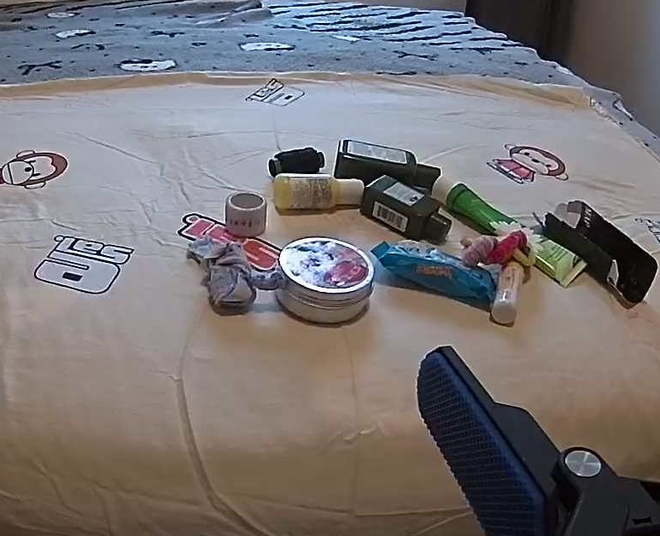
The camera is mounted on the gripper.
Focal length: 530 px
Is it more than 82cm from the camera to the crumpled grey scrap? Not visible? Then just say "None".
Answer: no
Point to a round tin. Not visible? Then just say "None".
Answer: (324, 278)
is there a small black spool here
Answer: yes
